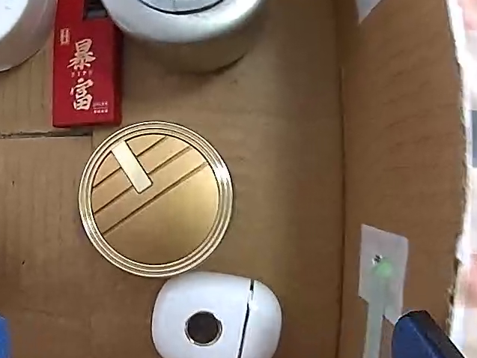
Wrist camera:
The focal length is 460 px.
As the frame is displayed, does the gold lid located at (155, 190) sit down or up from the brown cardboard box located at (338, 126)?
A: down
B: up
A
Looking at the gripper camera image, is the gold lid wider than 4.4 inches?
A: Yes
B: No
B
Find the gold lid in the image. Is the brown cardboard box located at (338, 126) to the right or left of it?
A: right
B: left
A
